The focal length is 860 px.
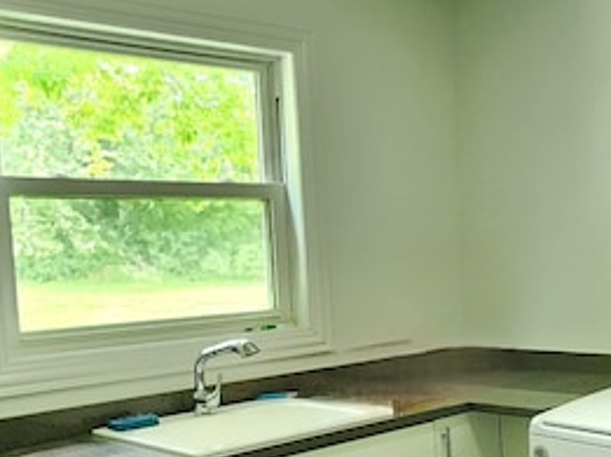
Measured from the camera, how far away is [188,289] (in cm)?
278

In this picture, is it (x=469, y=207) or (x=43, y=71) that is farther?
(x=469, y=207)

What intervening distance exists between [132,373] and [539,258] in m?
1.43

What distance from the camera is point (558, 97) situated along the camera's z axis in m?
2.96

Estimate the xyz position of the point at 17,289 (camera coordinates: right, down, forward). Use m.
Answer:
(-0.74, 0.17, 2.48)

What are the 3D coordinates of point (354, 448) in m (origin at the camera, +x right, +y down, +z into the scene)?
(0.13, 0.60, 2.31)

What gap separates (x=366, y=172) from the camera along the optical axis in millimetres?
3124

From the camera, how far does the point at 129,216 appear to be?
269 centimetres

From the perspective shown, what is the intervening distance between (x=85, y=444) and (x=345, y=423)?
67cm

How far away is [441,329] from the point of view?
3.28 m

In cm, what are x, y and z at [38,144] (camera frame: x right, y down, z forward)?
(-69, -21, 255)

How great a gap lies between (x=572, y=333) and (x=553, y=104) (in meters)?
0.81

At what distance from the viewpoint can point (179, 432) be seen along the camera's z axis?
7.79 ft

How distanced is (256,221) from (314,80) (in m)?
0.51

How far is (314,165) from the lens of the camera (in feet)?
9.81

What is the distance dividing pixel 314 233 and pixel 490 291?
75cm

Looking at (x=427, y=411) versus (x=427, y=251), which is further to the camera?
(x=427, y=251)

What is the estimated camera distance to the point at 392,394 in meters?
2.78

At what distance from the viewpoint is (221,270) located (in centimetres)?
286

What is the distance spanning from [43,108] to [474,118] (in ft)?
5.00
